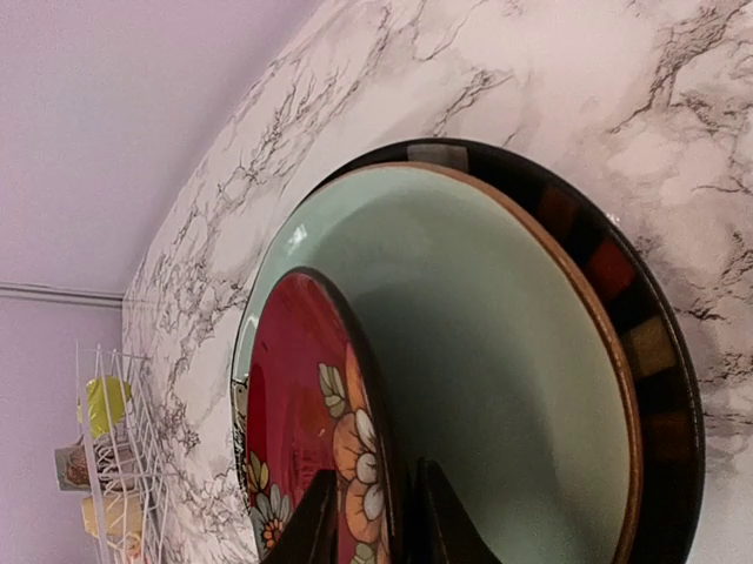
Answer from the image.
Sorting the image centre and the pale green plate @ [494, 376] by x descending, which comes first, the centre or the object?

The object

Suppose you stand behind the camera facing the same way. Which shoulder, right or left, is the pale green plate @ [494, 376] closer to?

Right

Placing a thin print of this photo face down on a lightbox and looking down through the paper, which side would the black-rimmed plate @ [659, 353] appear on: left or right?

Left

